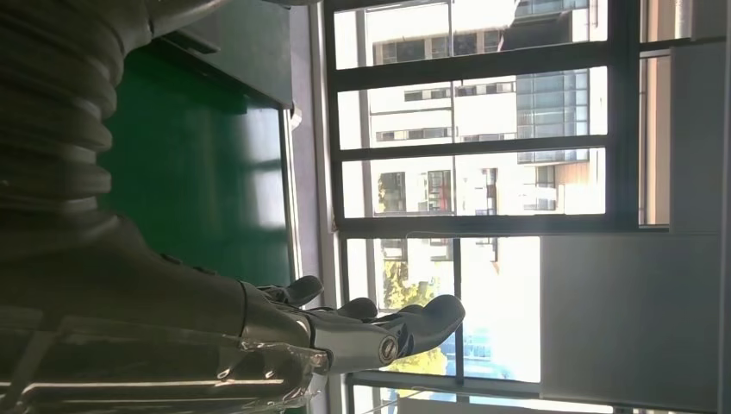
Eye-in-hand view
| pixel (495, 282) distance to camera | 77.8 in |
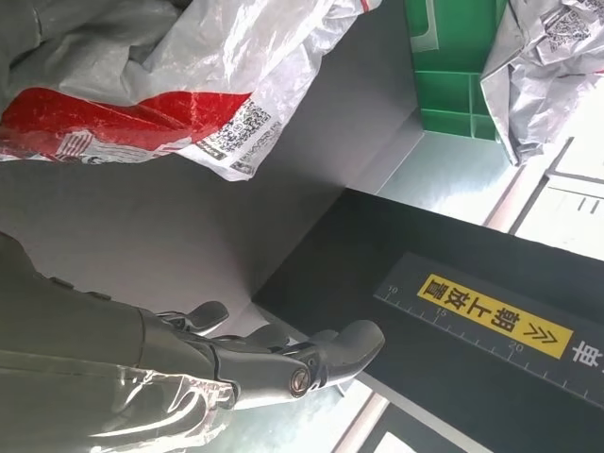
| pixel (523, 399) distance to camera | 9.3 in |
